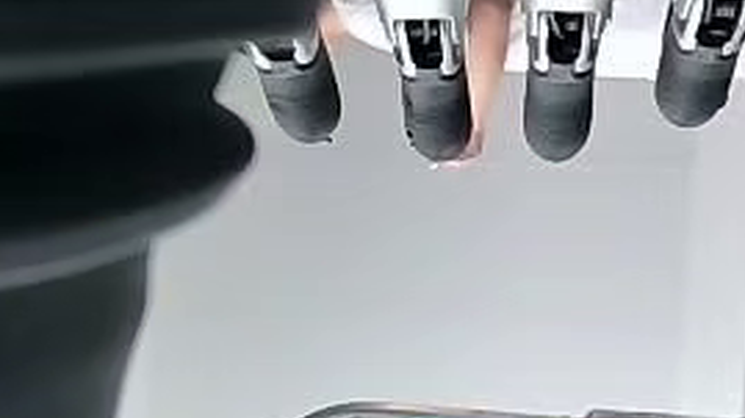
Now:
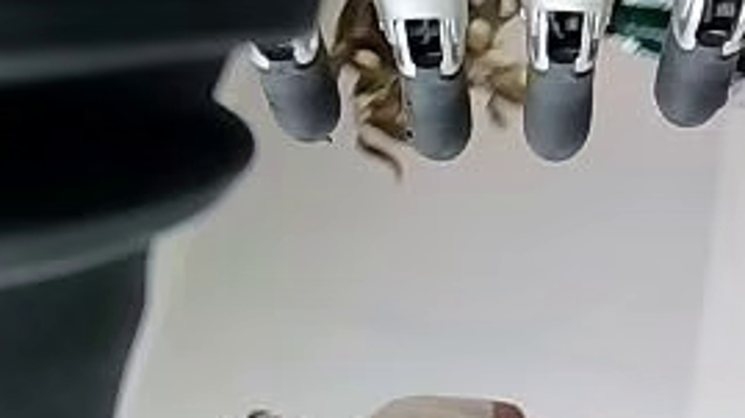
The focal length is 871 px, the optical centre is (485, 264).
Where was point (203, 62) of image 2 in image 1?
on the gripper
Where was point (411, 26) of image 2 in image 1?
on the gripper
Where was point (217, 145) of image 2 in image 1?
on the gripper
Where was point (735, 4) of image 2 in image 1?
on the gripper
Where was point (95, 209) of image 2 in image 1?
on the gripper
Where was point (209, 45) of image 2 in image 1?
on the gripper
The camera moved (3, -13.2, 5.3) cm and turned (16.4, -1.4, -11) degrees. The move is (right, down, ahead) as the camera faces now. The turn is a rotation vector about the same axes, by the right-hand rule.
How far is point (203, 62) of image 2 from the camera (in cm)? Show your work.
Same point in image 1: it moves with the camera, so can't triangulate
Estimated depth ≈ 6.6 cm
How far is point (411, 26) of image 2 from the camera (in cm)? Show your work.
Same point in image 1: it moves with the camera, so can't triangulate
Estimated depth ≈ 16.7 cm
